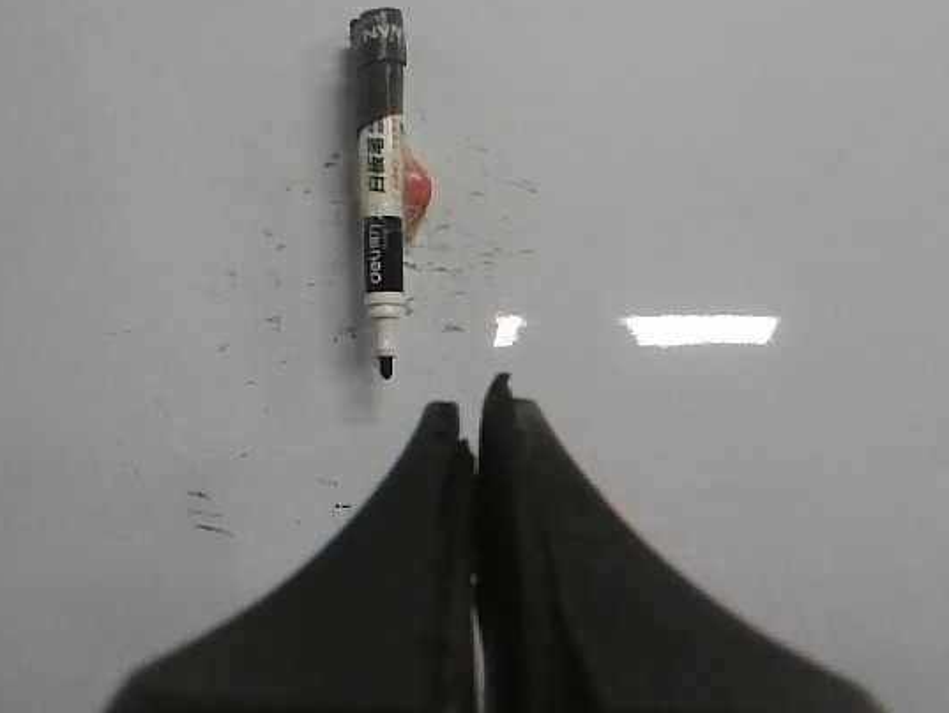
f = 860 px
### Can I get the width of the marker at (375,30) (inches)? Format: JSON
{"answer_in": 0.6}

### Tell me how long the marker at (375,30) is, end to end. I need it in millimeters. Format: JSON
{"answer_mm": 133}

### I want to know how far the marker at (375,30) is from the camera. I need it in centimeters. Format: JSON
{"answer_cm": 32.2}

